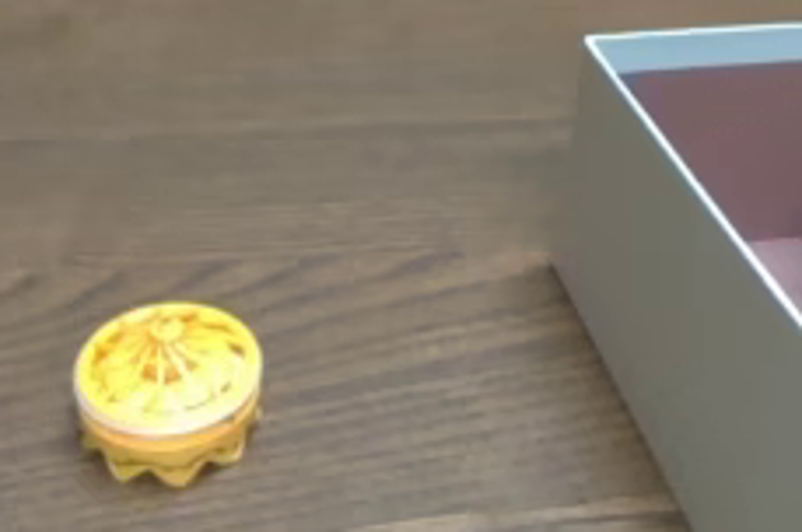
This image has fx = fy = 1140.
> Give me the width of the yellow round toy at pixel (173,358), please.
Roughly 5.0 centimeters
